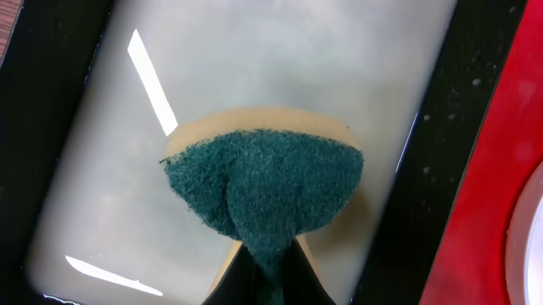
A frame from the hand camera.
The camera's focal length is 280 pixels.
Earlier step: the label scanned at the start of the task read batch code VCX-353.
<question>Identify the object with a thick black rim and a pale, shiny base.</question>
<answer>a tray</answer>
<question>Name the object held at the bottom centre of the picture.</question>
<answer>a sponge</answer>
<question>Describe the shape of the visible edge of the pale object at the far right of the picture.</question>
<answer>Its visible edge is curved.</answer>
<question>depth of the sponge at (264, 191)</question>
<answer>3.0 in</answer>
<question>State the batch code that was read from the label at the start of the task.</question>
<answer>VCX-353</answer>
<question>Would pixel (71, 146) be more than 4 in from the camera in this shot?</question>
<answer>Yes</answer>
